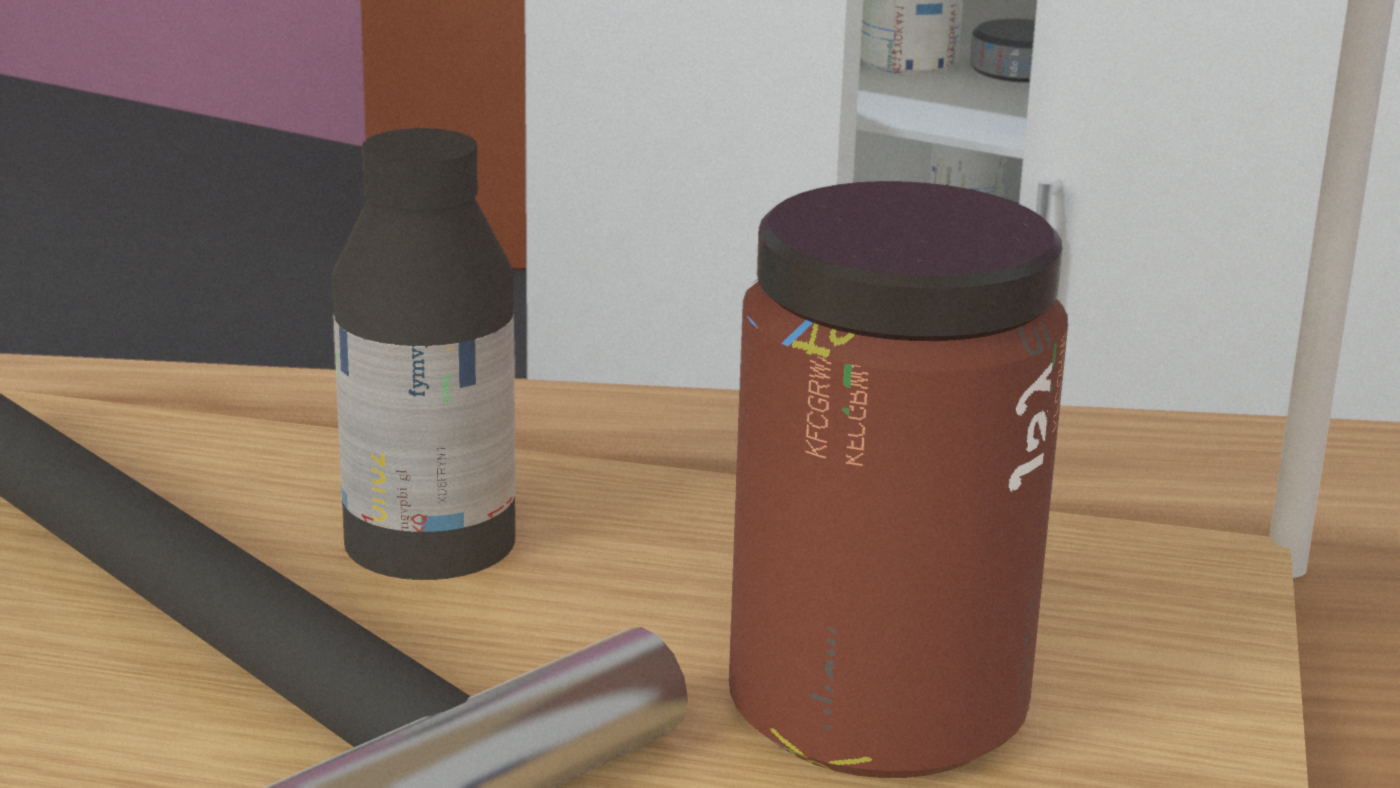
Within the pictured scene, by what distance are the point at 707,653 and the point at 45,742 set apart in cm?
16.6

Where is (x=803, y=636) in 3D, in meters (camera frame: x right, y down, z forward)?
(0.024, 0.056, 0.506)

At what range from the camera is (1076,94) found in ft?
5.265

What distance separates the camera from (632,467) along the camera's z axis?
0.672 m

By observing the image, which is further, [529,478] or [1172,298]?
[1172,298]

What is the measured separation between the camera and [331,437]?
68.6 centimetres

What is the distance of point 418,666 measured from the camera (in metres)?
0.515

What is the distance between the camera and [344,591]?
0.596 metres

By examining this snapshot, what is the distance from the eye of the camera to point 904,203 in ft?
1.681

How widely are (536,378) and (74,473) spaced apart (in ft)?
4.347

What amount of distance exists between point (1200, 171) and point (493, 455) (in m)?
1.080

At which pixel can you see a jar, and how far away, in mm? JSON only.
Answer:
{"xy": [894, 474], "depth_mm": 482}

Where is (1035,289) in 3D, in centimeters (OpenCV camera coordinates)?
(7.3, -2.3, 48.0)

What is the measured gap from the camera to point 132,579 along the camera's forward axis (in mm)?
575

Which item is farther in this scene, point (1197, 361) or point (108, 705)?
point (1197, 361)

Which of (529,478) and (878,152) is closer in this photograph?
(529,478)

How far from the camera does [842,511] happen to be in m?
0.489

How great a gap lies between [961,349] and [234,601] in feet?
0.640
